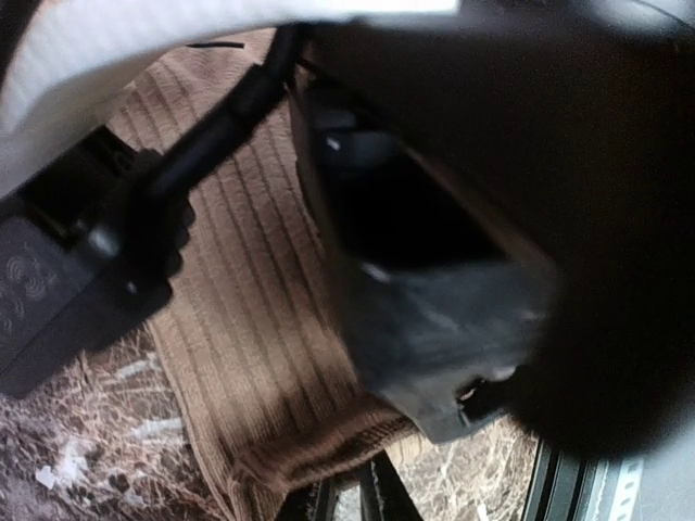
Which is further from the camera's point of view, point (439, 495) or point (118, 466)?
point (439, 495)

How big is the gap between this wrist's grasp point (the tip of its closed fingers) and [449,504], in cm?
5.3

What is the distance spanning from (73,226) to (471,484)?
143 millimetres

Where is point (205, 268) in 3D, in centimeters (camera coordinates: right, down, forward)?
(-3.5, 0.2, 9.6)

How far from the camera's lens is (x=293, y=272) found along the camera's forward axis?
10.2cm

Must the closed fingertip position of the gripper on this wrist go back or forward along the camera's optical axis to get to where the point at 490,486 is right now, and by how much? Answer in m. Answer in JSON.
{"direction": "forward", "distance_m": 0.026}

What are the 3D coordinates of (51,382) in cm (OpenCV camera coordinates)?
(-7.7, 3.2, 7.5)

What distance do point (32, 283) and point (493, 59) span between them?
0.178 ft

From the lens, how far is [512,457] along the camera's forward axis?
12.4cm

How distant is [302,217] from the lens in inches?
4.07

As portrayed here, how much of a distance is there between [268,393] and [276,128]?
7.5cm

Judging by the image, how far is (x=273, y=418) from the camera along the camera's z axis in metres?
0.091

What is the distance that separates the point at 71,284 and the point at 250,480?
0.071 m

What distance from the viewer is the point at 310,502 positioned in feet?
0.211

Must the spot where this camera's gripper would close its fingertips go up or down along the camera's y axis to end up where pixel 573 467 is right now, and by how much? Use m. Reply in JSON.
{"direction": "down", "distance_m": 0.047}

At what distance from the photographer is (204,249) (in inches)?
3.77

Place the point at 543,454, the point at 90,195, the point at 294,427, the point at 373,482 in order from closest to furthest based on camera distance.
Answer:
1. the point at 90,195
2. the point at 373,482
3. the point at 294,427
4. the point at 543,454

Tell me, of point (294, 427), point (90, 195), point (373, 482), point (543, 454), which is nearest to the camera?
point (90, 195)

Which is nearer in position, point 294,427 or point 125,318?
point 125,318

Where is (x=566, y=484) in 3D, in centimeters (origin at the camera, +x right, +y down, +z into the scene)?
(11.0, 10.8, 13.4)

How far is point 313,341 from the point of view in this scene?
9.9 cm

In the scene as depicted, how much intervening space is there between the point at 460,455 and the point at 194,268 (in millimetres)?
108

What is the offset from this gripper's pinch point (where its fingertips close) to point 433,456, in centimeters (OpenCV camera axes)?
(3.0, 1.2, 2.0)

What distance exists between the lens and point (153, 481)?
8.0cm

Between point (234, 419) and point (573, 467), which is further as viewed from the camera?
point (573, 467)

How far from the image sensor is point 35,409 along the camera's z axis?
7.2 cm

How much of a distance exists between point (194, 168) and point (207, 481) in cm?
8.3
